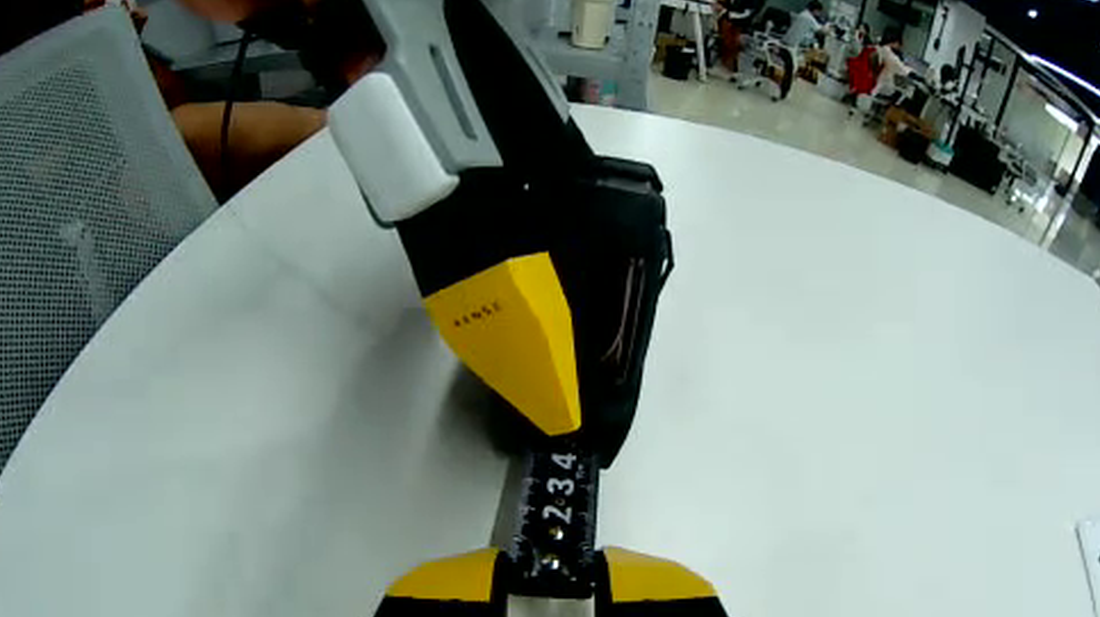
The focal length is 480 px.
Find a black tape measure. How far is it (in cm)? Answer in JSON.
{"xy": [552, 547], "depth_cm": 11.9}
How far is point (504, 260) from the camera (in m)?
0.112
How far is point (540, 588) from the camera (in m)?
0.113
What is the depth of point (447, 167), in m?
0.103
